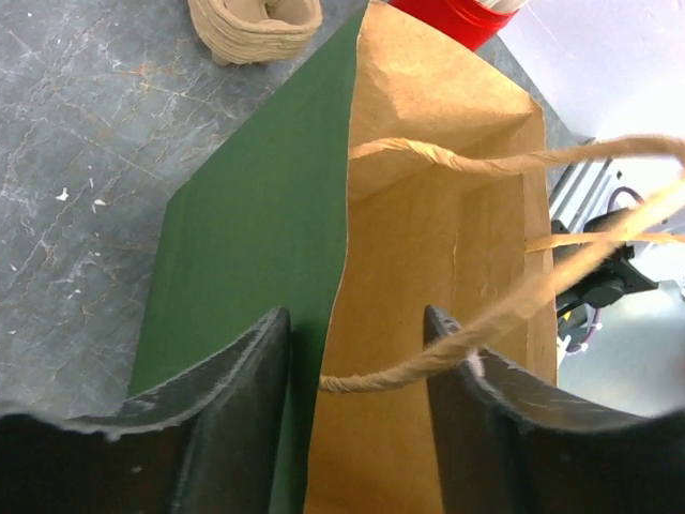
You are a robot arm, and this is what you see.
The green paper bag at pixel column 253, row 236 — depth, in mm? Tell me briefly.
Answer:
From the lens, the green paper bag at pixel column 253, row 236 is about 201mm away.
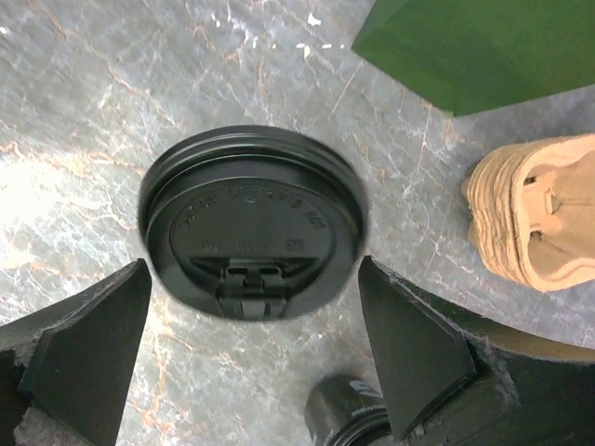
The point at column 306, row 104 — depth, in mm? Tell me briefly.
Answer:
From the lens, the point at column 306, row 104 is about 326mm away.
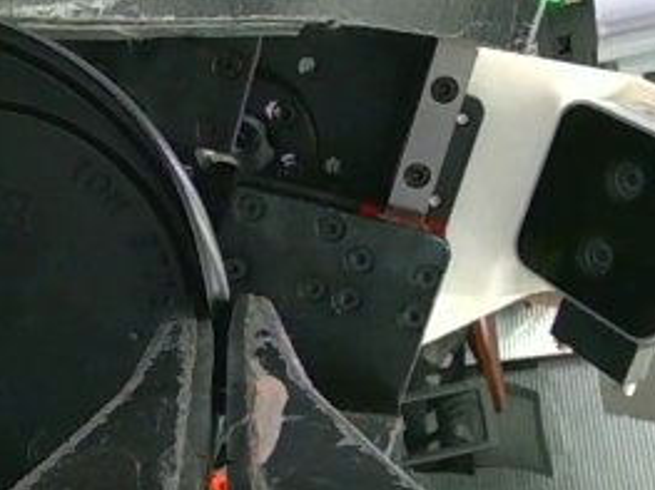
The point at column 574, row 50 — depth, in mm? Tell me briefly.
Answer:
From the lens, the point at column 574, row 50 is about 293mm away.
